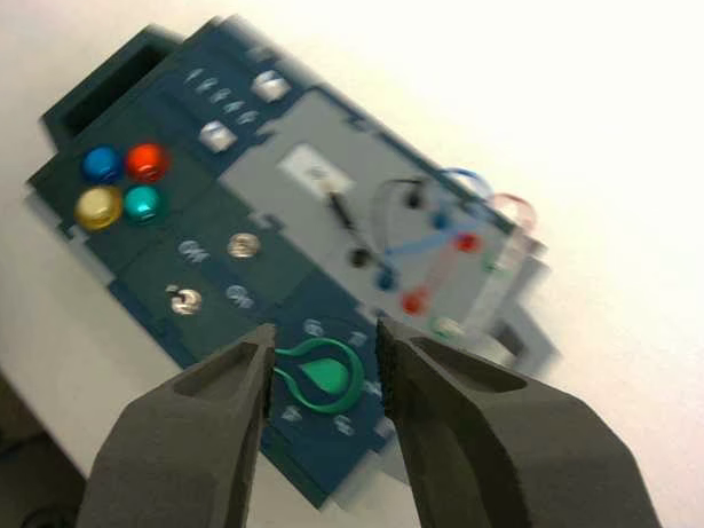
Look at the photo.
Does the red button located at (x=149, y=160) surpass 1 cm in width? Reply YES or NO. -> YES
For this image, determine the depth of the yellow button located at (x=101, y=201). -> 34.1 cm
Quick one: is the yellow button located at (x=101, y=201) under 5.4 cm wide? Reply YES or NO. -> YES
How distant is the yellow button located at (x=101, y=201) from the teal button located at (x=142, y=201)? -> 3.0 cm
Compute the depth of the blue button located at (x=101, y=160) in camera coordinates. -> 35.1 cm
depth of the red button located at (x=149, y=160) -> 34.8 cm
